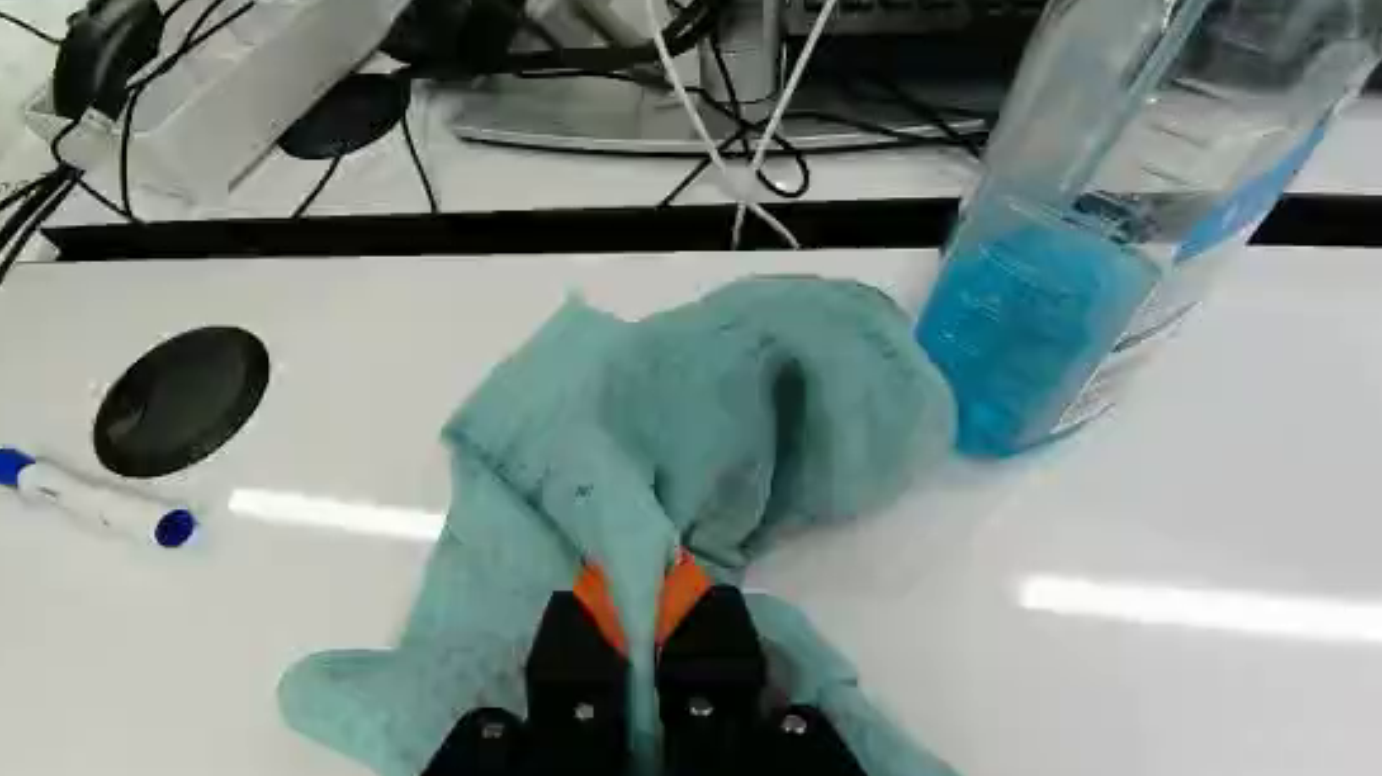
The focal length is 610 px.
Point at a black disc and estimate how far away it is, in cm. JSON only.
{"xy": [188, 394], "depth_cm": 28.3}
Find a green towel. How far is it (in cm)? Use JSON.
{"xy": [762, 412], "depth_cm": 17.0}
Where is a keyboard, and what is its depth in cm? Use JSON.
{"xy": [931, 11], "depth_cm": 29.5}
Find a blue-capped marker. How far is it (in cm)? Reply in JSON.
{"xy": [133, 513], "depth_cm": 24.5}
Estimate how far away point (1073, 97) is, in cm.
13.0
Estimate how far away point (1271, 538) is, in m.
0.196
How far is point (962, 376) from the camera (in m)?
0.199
